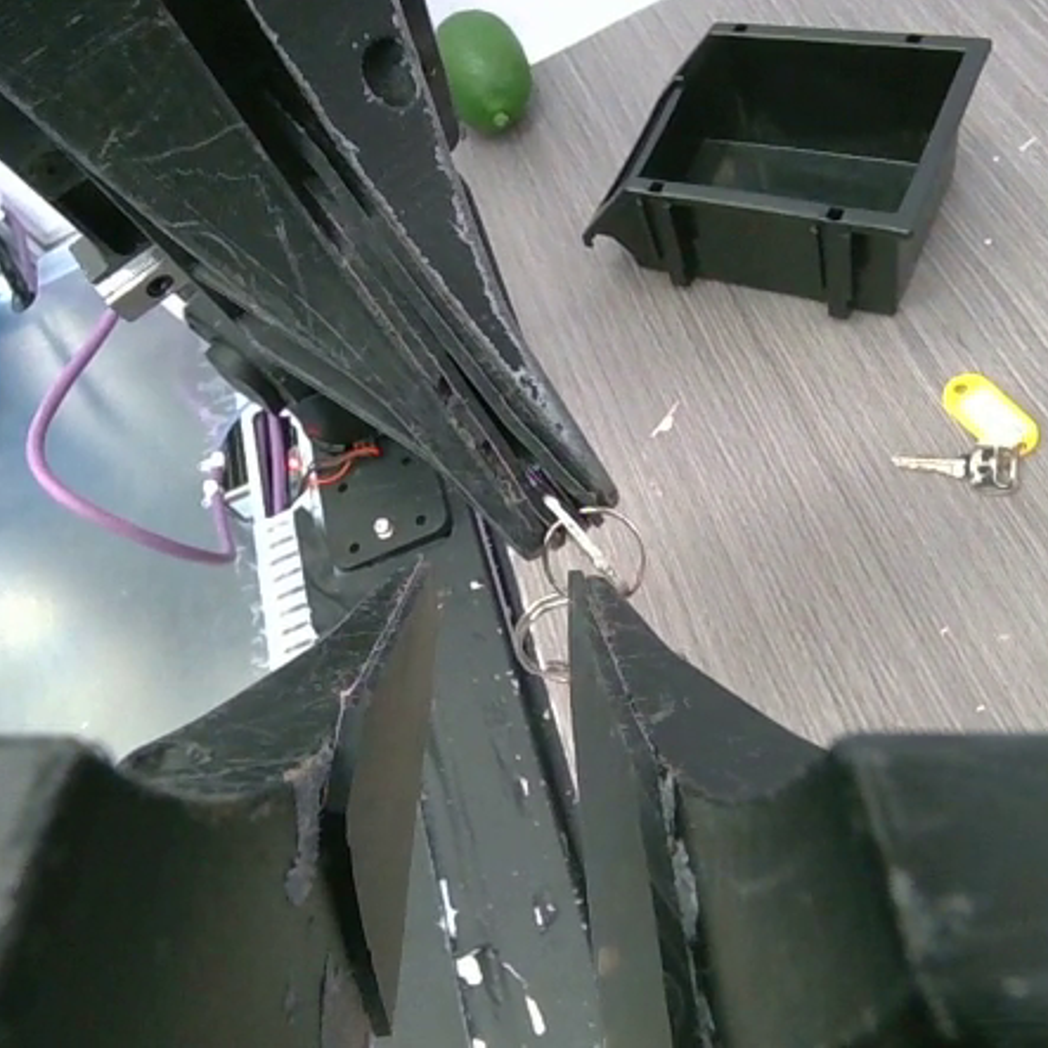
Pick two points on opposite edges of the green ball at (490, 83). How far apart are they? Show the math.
Actual size ≈ 8.0 cm
Opposite edges: (470, 10), (505, 133)
Size in pixels = √((505 - 470)² + (133 - 10)²) = 128 px
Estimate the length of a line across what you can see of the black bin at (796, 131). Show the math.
Actual size ≈ 13.2 cm
Opposite edges: (742, 285), (821, 30)
Size in pixels = √((821 - 742)² + (285 - 30)²) = 267 px
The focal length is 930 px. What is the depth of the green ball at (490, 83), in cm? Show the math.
Distance from the camera = focal length · actual size / size in pixels = 930 · 8.0 / 128 = 58.1 cm
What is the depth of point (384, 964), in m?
0.096
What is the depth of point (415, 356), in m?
0.141
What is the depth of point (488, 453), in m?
0.152
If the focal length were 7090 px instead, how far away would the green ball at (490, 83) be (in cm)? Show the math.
Distance from the camera = focal length · actual size / size in pixels = 7090 · 8.0 / 128 = 443.1 cm
